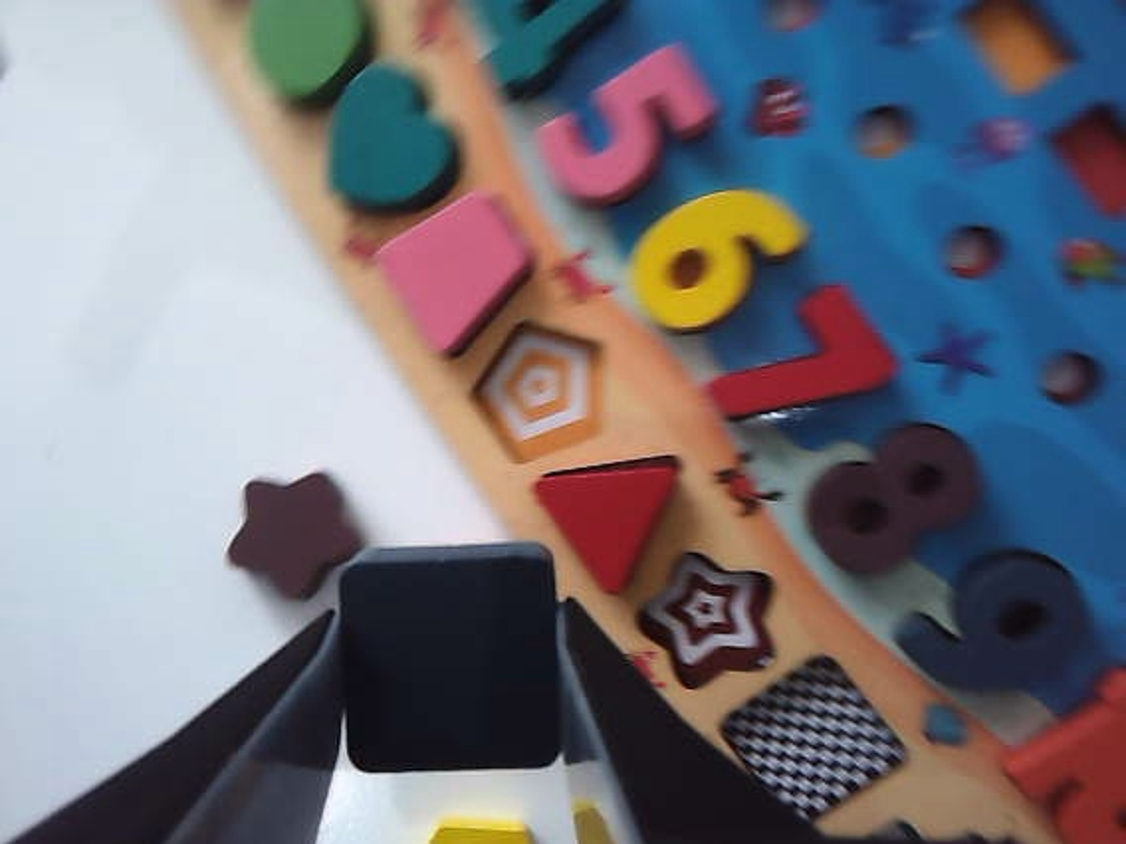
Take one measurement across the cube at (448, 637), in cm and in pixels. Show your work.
True span: about 2.9 cm
Edges: (445, 547), (454, 769)
Span in the image = sqrt((454 - 445)^2 + (769 - 547)^2) = 222 px
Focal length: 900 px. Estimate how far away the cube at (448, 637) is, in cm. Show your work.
Distance = focal length * true span / span in the image = 900 * 2.9 / 222 = 11.8 cm
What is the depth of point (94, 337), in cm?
25.8
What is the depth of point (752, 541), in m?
0.237
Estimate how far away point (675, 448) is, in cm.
24.0
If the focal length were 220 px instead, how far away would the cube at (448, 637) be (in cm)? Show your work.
Distance = focal length * true span / span in the image = 220 * 2.9 / 222 = 2.9 cm
